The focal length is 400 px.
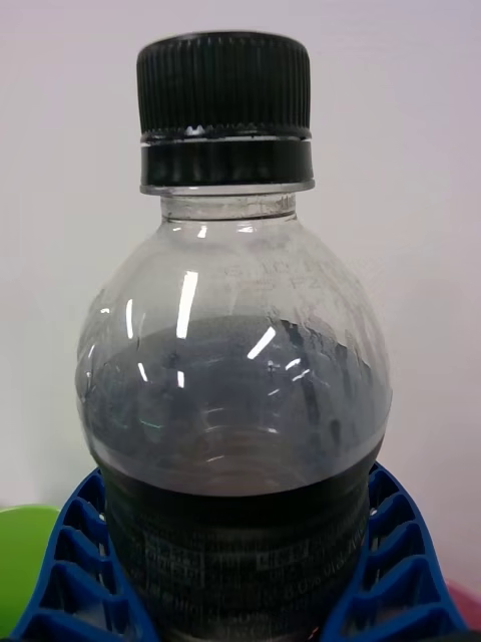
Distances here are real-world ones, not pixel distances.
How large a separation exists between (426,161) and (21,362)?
499mm

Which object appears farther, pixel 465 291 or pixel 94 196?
pixel 94 196

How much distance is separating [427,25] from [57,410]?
538mm

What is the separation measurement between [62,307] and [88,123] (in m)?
0.195

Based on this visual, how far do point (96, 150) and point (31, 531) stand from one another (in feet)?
1.206

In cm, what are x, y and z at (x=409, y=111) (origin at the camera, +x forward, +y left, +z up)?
(27.1, -12.0, 14.8)

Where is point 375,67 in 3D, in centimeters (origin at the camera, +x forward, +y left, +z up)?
(27.3, -9.7, 18.0)

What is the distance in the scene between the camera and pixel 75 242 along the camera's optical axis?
1.326 feet

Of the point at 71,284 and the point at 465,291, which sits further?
the point at 71,284

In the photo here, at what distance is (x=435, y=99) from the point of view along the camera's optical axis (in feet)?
0.872

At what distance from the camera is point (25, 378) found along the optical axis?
1.680ft

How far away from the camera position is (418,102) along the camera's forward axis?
0.881 ft

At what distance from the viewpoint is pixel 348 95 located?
280 millimetres

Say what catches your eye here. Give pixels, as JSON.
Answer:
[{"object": "black cap", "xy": [222, 86]}]

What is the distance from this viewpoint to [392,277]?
0.970ft

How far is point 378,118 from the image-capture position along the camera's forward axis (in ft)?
0.907

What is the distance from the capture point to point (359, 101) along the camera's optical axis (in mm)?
279
